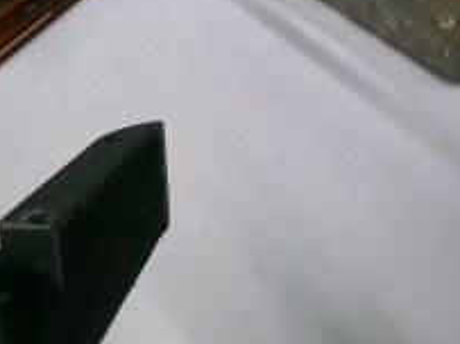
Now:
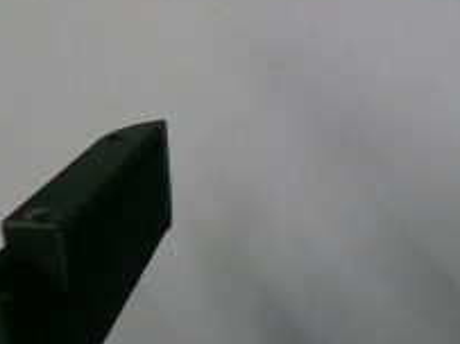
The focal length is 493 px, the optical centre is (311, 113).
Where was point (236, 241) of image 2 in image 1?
out of view
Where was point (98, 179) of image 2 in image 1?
on the gripper
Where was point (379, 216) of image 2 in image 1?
out of view
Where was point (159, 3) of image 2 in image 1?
hidden
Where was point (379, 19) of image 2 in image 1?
[363, 189]
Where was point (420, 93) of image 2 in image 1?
[404, 282]
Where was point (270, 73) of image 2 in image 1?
[252, 262]
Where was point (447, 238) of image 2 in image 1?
out of view
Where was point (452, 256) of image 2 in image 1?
out of view
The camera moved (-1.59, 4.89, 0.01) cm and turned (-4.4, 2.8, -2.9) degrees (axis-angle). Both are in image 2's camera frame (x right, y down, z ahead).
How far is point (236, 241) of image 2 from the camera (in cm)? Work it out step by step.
In image 1: out of view, so can't triangulate
Depth ≈ 13.1 cm
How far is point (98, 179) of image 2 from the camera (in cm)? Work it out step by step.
In image 1: it moves with the camera, so can't triangulate
Depth ≈ 7.1 cm
